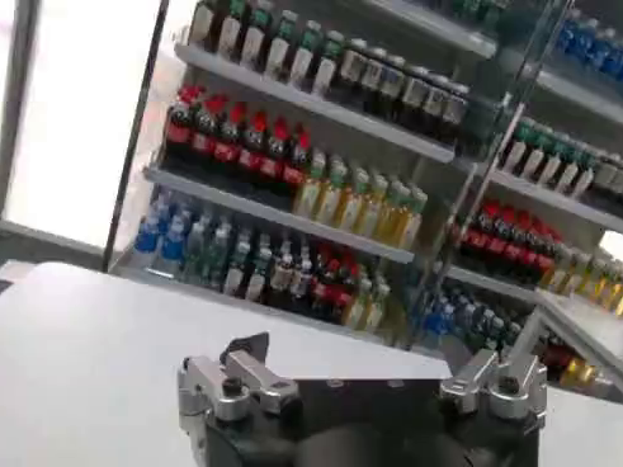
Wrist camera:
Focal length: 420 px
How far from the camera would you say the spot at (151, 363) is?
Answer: Roughly 43 cm from the viewpoint.
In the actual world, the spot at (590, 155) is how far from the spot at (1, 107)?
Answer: roughly 222 cm
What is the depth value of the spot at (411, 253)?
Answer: Roughly 142 cm from the viewpoint.
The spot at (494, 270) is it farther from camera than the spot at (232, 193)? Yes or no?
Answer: Yes.
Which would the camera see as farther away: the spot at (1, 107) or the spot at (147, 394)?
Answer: the spot at (1, 107)
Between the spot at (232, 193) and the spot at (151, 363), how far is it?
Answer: It comes to 89 cm.
